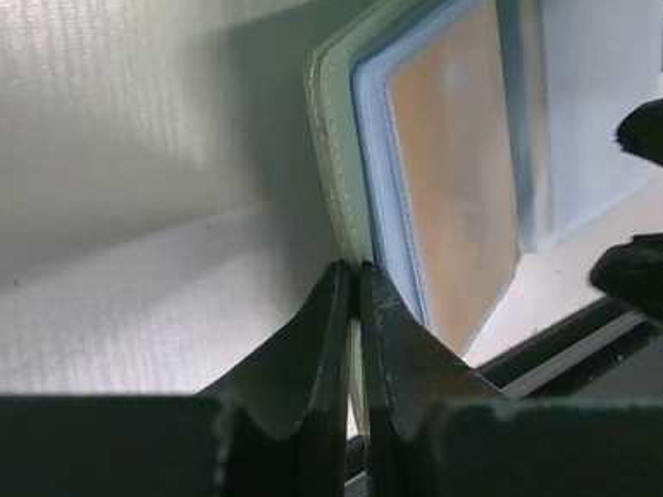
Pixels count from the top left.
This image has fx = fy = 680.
Depth order question: does pixel <33, 9> come after pixel <558, 165> going away from the camera?
A) No
B) Yes
A) No
Camera distance of pixel <283, 155>?
A) 158 millimetres
B) 223 millimetres
A) 158 millimetres
Compute the depth of pixel <331, 336> in camera coordinates.
A) 100 millimetres
B) 59 millimetres
C) 171 millimetres
A) 100 millimetres
distance camera pixel <453, 368>
A) 27 millimetres
B) 48 millimetres
C) 87 millimetres
C) 87 millimetres
